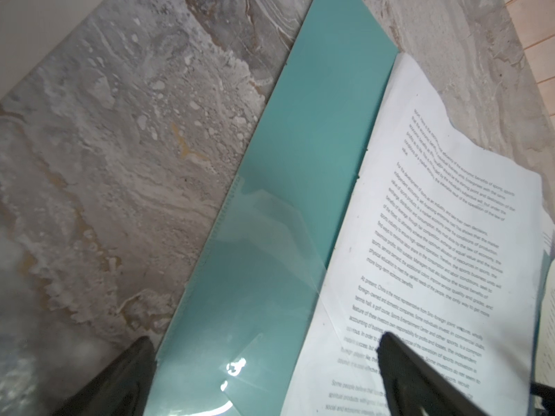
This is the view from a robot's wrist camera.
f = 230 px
In three-dimensional space, how far apart are the surface at <108, 160> and the text sheet @ <444, 234>, in mm? Number only. 254
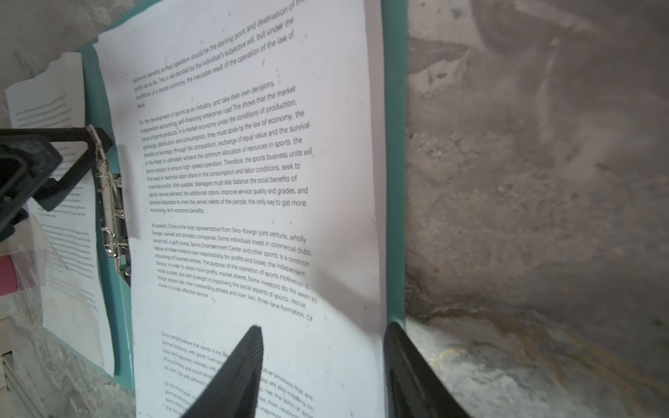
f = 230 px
In three-dimensional space, how far apart are the surface at <581, 193> and the files @ <235, 163>, in mm? Number only. 146
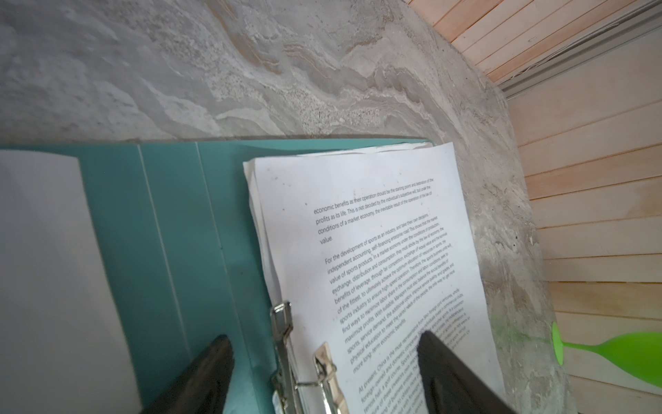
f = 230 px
In three-dimensional space, how far apart are the surface at <439, 46> and the clip @ <283, 323>, in mm? Number only. 384
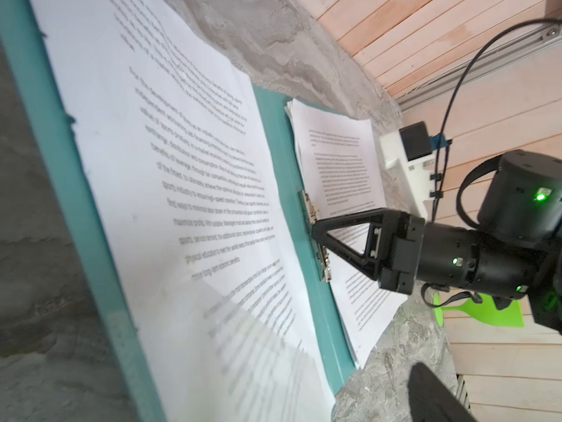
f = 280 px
In three-dimensional space, how far apart are the surface at <383, 78> and the surface at <520, 58>, in mm? Number only. 324
